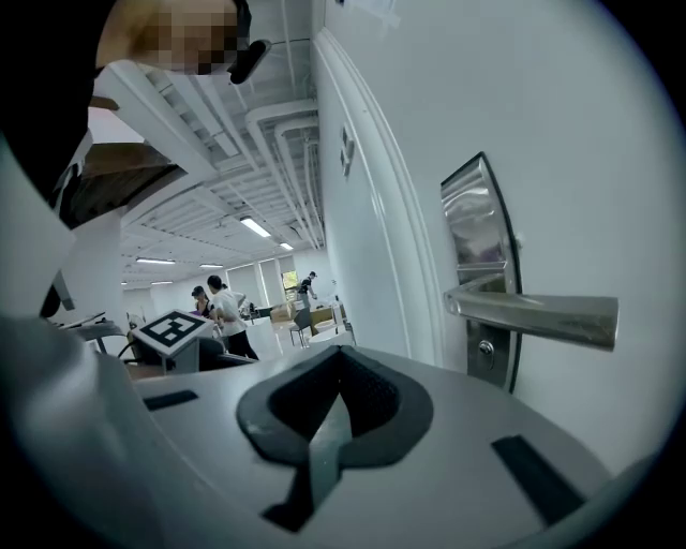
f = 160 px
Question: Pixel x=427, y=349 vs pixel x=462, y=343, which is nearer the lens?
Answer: Pixel x=462, y=343.

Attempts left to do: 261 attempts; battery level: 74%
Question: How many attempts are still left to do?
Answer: 261 attempts

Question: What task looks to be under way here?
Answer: The gripper seems to be approaching a handle to open a door.

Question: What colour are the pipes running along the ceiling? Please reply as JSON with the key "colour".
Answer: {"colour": "white"}

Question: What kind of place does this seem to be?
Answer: An indoor office or lab space

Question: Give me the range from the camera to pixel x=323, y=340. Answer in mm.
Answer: 2082mm.

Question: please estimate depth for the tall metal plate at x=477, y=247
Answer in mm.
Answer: 130mm.

